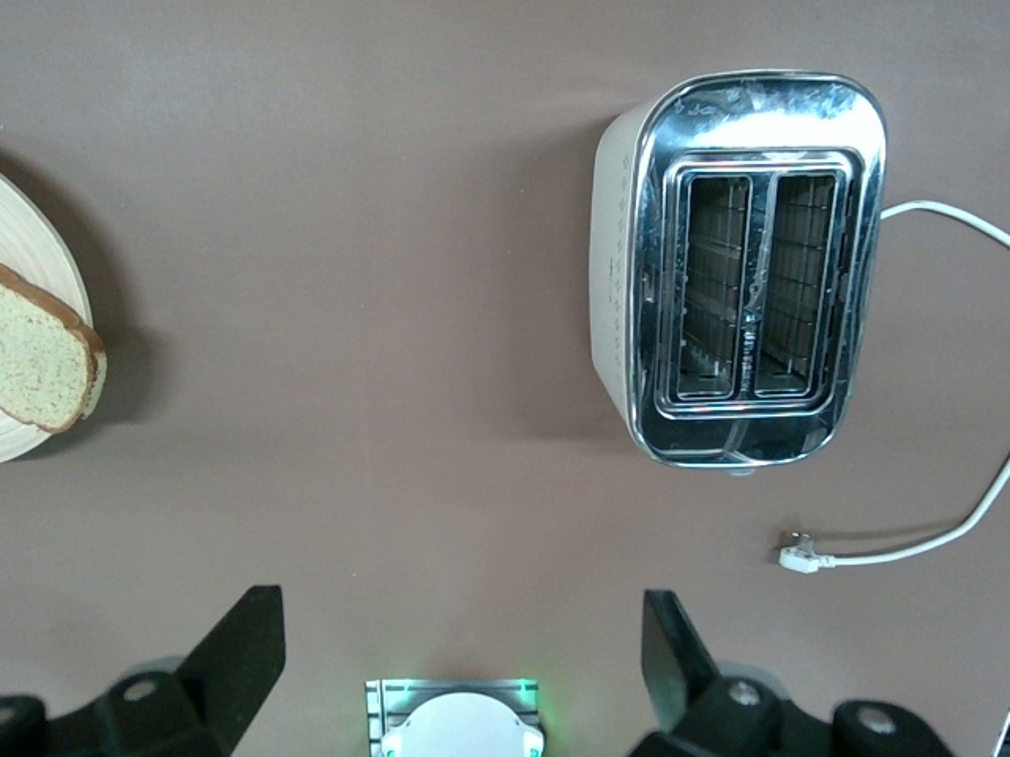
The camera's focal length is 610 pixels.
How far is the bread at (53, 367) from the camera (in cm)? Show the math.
Real size ≈ 11.5 cm
Endpoints: (53, 297), (53, 432)
Size in the image = 432 − 297 = 135 px
Depth = focal length × real size ÷ size in the image = 610 × 11.5 ÷ 135 = 52.0 cm
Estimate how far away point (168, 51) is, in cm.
48.6
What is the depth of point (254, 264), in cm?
54.1
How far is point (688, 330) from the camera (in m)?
0.47
